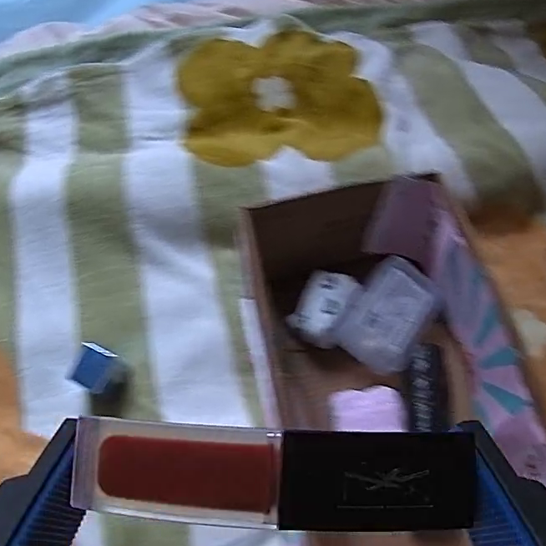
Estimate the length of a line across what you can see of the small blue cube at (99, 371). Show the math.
Physical size ~ 4.6 cm
Endpoints: (76, 360), (123, 383)
Size in the image = sqrt((123 - 76)**2 + (383 - 360)**2) = 52 px
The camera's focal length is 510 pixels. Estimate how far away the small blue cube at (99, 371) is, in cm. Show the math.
Depth = focal length * physical size / size in the image = 510 * 4.6 / 52 = 45.1 cm
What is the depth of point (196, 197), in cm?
50.4
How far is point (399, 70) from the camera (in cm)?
57.1
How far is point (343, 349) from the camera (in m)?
0.437
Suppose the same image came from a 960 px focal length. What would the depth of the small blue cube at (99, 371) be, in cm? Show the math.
Depth = focal length * physical size / size in the image = 960 * 4.6 / 52 = 84.9 cm
